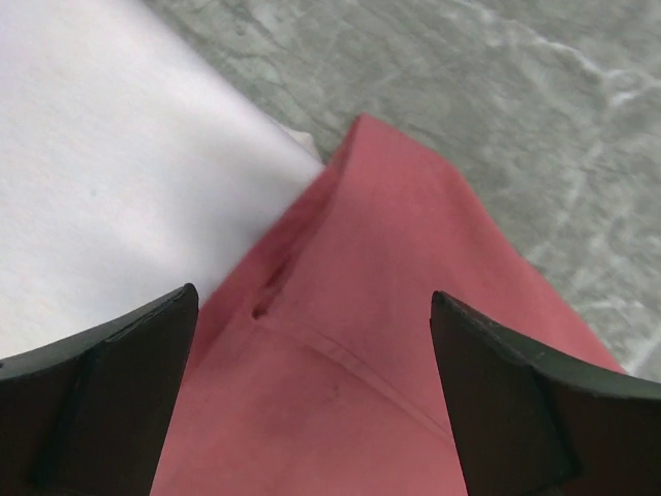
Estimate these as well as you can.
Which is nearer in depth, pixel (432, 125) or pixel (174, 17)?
Pixel (174, 17) sits closer.
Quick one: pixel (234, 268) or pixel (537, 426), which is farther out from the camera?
Pixel (234, 268) is farther.
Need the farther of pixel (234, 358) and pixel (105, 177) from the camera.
My answer is pixel (234, 358).
